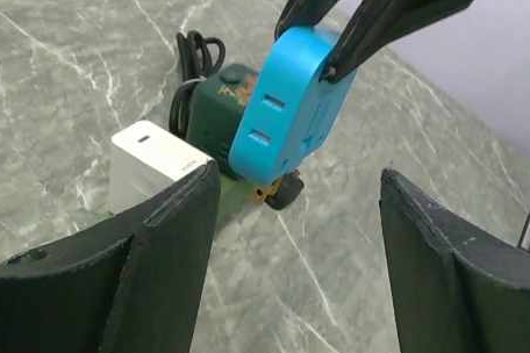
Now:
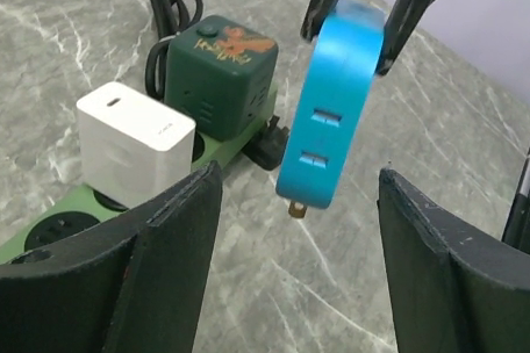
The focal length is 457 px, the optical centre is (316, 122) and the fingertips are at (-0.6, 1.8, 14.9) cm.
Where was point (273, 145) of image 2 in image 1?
[283, 186]
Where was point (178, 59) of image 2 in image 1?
[202, 102]
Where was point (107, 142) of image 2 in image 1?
[134, 174]
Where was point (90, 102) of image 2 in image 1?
[123, 138]
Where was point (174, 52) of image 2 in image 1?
[200, 96]
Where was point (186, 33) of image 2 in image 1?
[211, 79]
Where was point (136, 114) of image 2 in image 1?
[163, 150]
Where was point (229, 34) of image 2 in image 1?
[250, 81]
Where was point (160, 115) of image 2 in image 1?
[185, 152]
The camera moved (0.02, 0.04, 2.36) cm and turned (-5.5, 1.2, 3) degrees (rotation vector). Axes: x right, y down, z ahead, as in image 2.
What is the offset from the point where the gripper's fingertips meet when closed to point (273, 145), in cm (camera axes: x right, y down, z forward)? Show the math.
In image 1: (283, 186)
Lens distortion: small
With the camera's turn undone = (283, 186) rotated by (5.5, -1.2, -3) degrees = (276, 144)
Disparity in x = 276 - 273 = 3 px, too small to triangulate
Depth by eye ≈ 36.7 cm
Right of the camera = (x - centre x) × depth / focal length = (273 - 316) × 36.7 / 457 = -3.5 cm
Down from the camera = (y - centre y) × depth / focal length = (145 - 122) × 36.7 / 457 = 1.8 cm
Offset = (right, down, depth) - fingertips = (-3.5, 1.8, 36.7) - (-0.6, 1.8, 14.9) = (-2.9, 0.0, 21.8) cm
If I closed now, would that point be between the fingertips? no
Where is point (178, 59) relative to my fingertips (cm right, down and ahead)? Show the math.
In image 1: (202, 102)
Lens distortion: small
With the camera's turn undone = (202, 102) rotated by (5.5, -1.2, -3) degrees = (189, 64)
Disparity in x = 189 - 178 = 11 px
Pixels from centre = 189 - 316 = -127 px
Depth = (focal length × move right - pixels from centre × move ahead) / disparity = (457 × 0.02 - (-127) × 2.36) / 11 = (9.14 - (-299.72)) / 11 = 308.86 / 11 = 28.1 cm
Right of the camera = (x - centre x) × depth / focal length = (178 - 316) × 28.1 / 457 = -8.5 cm
Down from the camera = (y - centre y) × depth / focal length = (59 - 122) × 28.1 / 457 = -3.9 cm
Offset = (right, down, depth) - fingertips = (-8.5, -3.9, 28.1) - (-0.6, 1.8, 14.9) = (-7.9, -5.7, 13.2) cm
If I closed now, would that point be between the fingertips? no
